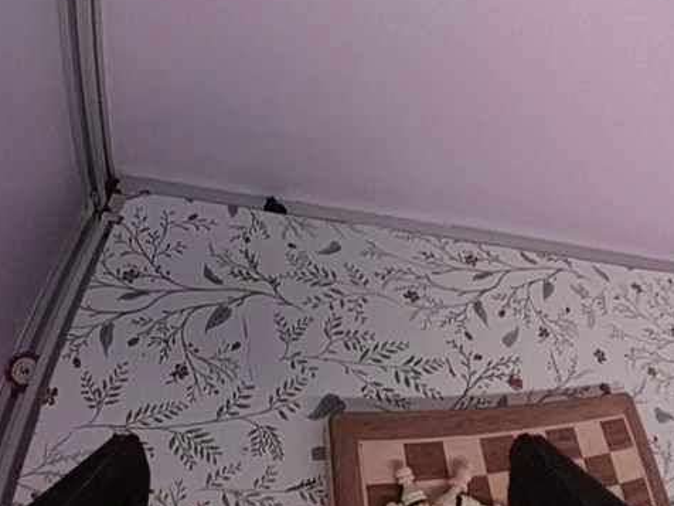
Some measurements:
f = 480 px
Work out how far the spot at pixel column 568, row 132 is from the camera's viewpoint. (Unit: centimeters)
~46.0cm.

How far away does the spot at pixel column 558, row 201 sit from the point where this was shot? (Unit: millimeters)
~529mm.

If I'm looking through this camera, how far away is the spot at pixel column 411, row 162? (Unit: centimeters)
~49.4cm.

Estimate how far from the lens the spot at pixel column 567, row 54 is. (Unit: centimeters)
~39.5cm.

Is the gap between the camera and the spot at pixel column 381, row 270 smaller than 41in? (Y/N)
Y.

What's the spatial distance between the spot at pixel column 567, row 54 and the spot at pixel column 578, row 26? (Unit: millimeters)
~31mm.

